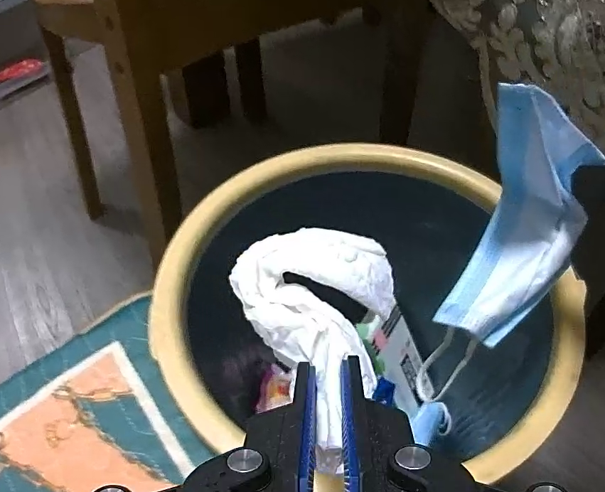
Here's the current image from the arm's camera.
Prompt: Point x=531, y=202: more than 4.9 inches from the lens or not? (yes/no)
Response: yes

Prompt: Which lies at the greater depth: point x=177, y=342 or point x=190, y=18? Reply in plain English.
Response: Point x=190, y=18 is deeper.

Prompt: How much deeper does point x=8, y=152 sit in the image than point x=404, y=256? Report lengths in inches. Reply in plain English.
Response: About 19.1 inches further away.

